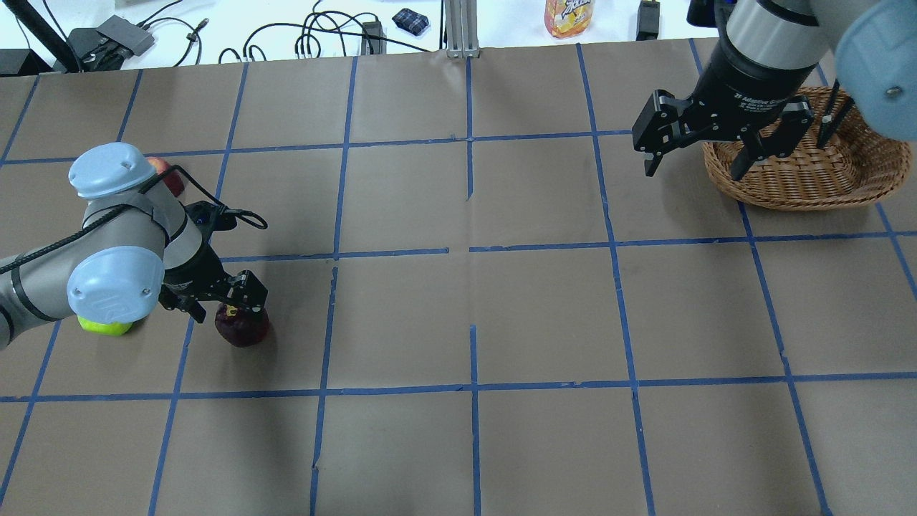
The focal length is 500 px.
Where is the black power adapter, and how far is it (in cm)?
(648, 13), 116.1 cm
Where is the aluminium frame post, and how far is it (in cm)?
(462, 40), 102.7 cm
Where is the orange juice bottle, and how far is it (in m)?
(563, 18), 1.143 m
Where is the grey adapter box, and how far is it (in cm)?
(137, 39), 122.8 cm
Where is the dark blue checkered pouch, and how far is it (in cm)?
(413, 22), 120.6 cm
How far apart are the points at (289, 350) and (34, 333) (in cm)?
45.5
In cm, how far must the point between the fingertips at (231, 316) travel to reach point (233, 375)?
10.3
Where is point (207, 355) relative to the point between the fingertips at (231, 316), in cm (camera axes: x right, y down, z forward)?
-6.1, 7.0, 4.7
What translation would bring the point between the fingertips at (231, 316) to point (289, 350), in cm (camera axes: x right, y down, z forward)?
7.6, 6.2, 4.5
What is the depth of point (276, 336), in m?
0.84
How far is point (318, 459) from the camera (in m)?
0.75
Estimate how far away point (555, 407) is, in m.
0.77
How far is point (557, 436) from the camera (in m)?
0.75
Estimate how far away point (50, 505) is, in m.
0.75
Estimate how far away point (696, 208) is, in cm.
89.6
